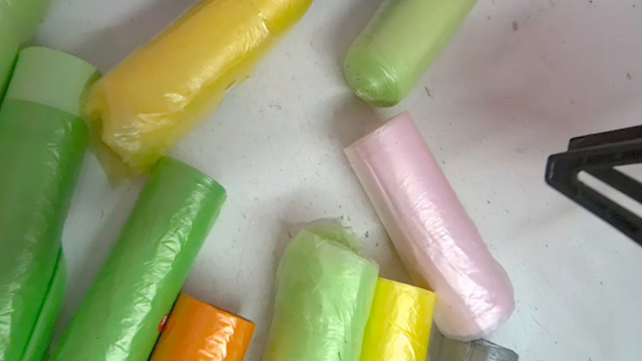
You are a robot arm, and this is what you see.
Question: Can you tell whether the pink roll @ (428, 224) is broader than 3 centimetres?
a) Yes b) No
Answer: a

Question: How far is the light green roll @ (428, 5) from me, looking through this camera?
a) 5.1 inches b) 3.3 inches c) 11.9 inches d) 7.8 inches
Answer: c

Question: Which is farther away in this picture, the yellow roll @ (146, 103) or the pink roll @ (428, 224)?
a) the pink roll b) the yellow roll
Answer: a

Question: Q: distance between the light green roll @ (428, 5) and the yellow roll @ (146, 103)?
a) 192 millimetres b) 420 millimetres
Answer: a

